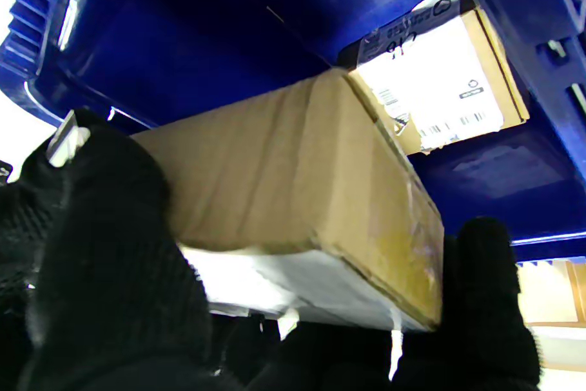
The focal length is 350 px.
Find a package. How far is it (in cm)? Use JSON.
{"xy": [427, 64], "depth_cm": 23.8}
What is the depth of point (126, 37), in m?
0.18
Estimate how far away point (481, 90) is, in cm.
24.7
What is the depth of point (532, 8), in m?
0.09
